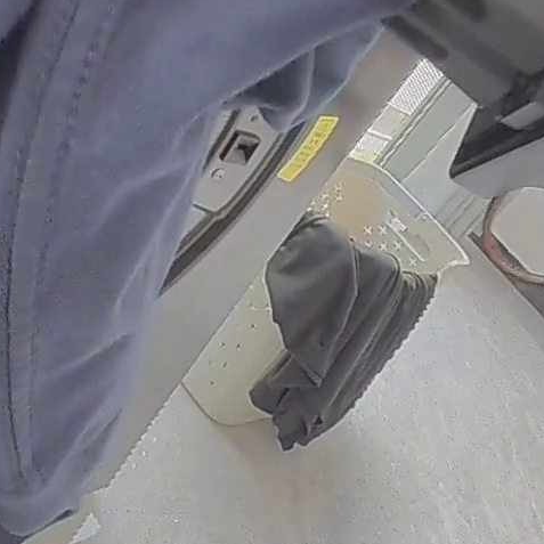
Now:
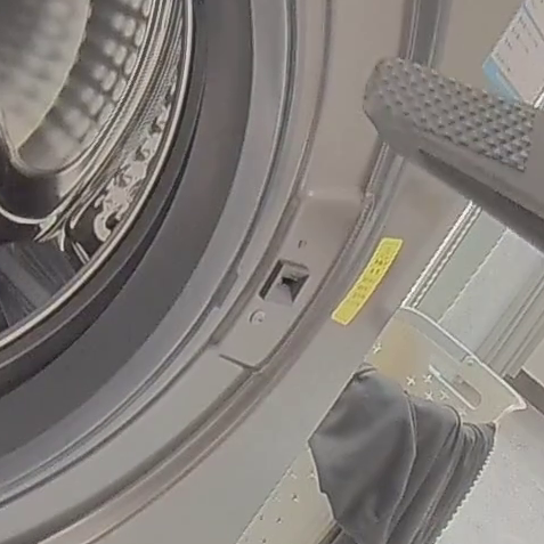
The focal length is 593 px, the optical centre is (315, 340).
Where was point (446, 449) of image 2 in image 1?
[386, 292]
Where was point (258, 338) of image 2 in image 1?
[217, 190]
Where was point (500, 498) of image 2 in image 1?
[450, 348]
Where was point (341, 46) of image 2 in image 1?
out of view
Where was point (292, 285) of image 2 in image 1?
[246, 150]
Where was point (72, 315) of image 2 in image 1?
hidden
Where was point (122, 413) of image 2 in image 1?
hidden
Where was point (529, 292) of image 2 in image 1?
hidden
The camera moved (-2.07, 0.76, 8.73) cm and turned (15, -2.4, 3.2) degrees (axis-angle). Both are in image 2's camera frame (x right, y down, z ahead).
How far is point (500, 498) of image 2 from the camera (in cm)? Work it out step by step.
Same point in image 1: (450, 348)
Lens distortion: too large to triangulate
Depth ~ 142.4 cm
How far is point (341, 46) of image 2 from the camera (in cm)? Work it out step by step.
Same point in image 1: out of view, so can't triangulate
Depth ~ 21.9 cm
